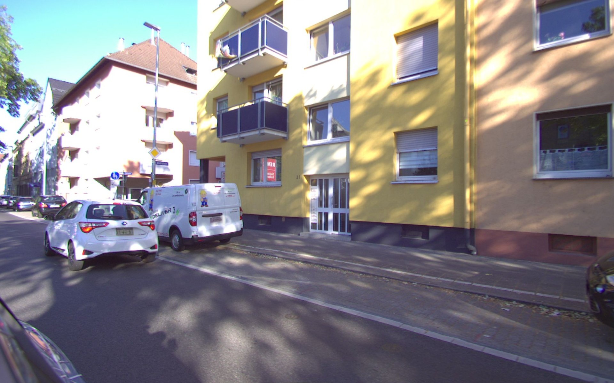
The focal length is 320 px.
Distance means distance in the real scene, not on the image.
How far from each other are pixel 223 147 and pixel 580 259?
1286 cm

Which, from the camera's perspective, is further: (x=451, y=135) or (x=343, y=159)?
(x=343, y=159)

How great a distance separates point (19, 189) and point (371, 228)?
3102 inches

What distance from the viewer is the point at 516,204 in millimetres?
7274

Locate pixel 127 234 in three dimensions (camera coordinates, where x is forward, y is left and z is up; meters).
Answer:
(6.40, 3.50, -0.86)

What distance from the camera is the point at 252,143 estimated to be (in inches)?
525

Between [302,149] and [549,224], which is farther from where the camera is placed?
[302,149]

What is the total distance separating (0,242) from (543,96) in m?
15.7

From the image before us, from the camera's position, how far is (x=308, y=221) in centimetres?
1175

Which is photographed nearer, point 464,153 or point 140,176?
point 464,153

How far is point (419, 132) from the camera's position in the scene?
8910mm

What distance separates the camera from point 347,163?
10.3m

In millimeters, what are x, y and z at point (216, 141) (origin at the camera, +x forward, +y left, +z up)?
(15136, 4066, 2250)

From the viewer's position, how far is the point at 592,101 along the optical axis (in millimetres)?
6448

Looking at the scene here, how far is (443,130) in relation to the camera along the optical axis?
26.9ft

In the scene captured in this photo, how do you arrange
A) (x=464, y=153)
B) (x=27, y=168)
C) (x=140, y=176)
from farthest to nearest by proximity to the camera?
(x=27, y=168) > (x=140, y=176) > (x=464, y=153)

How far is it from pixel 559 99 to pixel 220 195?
8.41 meters

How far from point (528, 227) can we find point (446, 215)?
5.65 ft

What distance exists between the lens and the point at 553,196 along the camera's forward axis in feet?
22.4

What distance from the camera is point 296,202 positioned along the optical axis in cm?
1163

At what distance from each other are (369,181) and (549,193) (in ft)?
14.3

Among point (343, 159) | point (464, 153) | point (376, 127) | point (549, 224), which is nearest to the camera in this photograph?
point (549, 224)

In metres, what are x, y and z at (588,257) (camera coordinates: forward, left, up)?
(6.42, -5.76, -1.32)
